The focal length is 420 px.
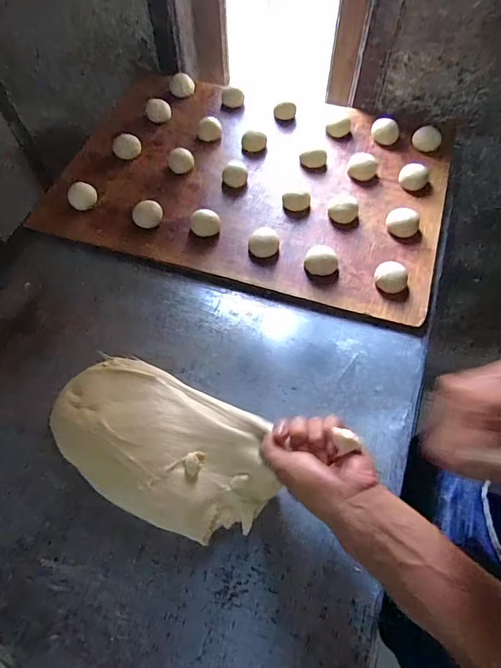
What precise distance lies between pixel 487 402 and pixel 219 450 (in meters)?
0.262

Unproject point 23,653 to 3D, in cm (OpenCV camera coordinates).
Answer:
(-20.9, 29.4, 38.3)

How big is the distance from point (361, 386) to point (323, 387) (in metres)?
0.046

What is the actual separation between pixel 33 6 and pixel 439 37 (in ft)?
2.428

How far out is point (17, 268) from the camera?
616 mm

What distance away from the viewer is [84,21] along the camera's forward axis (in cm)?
79.9

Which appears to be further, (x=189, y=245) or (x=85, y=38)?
(x=85, y=38)

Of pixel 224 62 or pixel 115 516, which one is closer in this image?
pixel 115 516

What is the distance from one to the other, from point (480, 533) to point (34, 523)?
1.481 feet

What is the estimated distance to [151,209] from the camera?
2.066ft

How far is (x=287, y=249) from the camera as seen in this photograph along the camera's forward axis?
60.6 centimetres

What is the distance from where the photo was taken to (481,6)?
60.0cm

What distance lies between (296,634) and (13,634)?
0.869 feet

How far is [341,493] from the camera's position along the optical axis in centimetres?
34.4

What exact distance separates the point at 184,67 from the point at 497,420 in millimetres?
904

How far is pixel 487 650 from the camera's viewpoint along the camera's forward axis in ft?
0.952

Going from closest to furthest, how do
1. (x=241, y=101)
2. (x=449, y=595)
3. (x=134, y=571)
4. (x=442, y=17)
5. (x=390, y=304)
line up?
1. (x=449, y=595)
2. (x=134, y=571)
3. (x=390, y=304)
4. (x=442, y=17)
5. (x=241, y=101)

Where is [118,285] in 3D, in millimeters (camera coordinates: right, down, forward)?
(-188, -69, 599)

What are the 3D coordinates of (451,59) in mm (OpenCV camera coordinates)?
(315, -430, 665)

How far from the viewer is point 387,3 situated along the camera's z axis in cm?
64.9

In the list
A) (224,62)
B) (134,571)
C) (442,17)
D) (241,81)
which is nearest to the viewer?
(134,571)

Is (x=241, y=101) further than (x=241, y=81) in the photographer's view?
No

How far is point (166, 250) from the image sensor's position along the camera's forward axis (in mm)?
615
